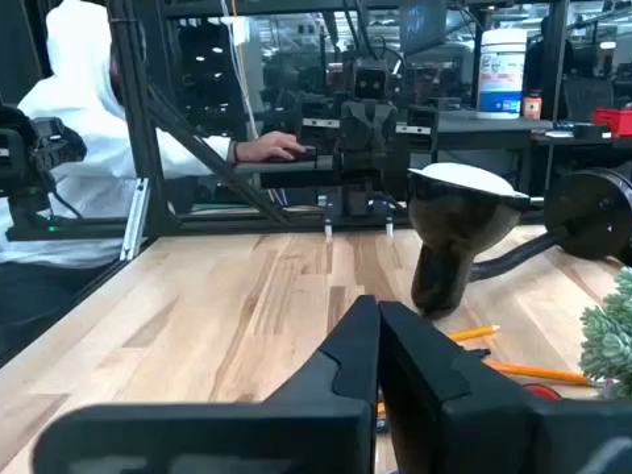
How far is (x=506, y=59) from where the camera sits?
101.0cm

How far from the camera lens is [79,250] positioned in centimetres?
74.3

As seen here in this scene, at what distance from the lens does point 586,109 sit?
8.754 feet

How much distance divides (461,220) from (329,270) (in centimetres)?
24.3

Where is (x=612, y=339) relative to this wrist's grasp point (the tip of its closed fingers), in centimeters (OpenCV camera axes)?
(14.9, 3.8, 11.9)

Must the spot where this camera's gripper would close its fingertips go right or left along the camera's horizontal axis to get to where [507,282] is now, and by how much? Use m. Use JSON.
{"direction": "right", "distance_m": 0.228}

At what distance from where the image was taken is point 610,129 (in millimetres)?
2256

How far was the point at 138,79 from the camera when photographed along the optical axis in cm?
70.6

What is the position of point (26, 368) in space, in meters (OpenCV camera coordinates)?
(-0.277, 0.126, 0.425)

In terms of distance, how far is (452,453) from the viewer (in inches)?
2.13

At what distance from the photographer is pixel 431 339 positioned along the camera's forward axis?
7.8cm

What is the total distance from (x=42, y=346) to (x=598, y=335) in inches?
19.87

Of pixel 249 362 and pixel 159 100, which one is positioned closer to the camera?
pixel 249 362

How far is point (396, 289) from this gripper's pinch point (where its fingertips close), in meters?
0.440

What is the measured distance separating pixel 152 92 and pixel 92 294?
343 mm

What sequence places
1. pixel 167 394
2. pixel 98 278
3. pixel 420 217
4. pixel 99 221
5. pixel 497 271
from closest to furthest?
1. pixel 167 394
2. pixel 420 217
3. pixel 497 271
4. pixel 98 278
5. pixel 99 221

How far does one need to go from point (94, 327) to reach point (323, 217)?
0.406 metres

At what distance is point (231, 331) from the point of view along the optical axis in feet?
1.529

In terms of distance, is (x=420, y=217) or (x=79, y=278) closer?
(x=420, y=217)

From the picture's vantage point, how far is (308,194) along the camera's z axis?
1059mm

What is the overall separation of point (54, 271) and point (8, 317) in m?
0.135

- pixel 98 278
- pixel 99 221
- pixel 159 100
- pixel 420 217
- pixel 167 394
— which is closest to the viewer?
pixel 167 394

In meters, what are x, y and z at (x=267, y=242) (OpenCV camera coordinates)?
(-0.079, 0.010, 0.726)

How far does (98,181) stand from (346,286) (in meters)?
0.577

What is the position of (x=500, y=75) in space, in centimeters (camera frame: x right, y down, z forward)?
(45.8, -39.8, 102.5)

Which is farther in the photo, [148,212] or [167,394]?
[148,212]

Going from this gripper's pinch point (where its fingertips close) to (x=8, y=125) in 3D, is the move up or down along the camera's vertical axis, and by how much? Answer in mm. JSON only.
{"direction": "up", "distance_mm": 128}
